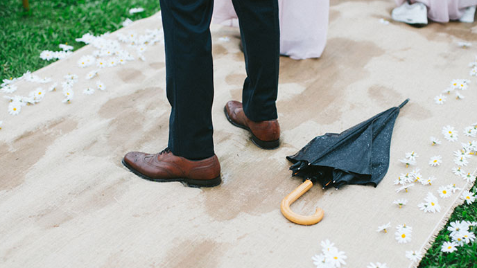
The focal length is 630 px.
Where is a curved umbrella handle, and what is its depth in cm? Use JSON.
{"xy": [292, 199], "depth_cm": 184.0}
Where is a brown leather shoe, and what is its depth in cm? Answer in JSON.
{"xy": [174, 168], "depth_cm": 189.6}
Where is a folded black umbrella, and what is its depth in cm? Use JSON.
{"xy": [342, 160], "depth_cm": 191.9}
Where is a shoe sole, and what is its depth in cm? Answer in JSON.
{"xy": [181, 180], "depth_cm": 192.6}
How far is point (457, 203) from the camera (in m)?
1.85
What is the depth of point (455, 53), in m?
2.64
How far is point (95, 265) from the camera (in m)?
1.68
